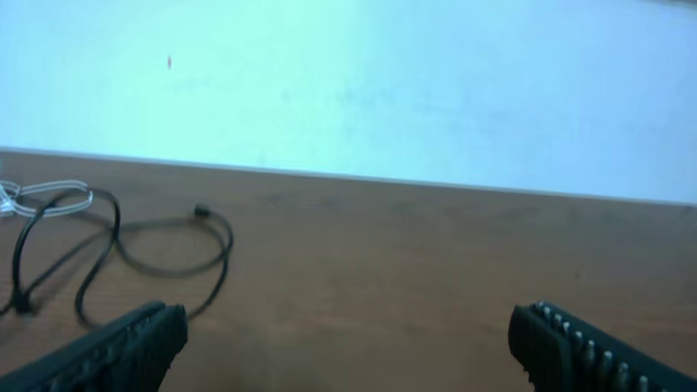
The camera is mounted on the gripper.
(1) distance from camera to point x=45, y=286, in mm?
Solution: 340mm
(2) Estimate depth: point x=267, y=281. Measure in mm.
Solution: 390mm
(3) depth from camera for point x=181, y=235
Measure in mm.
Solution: 437mm
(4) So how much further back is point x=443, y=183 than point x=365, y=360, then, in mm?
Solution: 359mm
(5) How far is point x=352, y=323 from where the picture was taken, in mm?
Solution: 354mm
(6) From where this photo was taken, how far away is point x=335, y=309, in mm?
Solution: 368mm
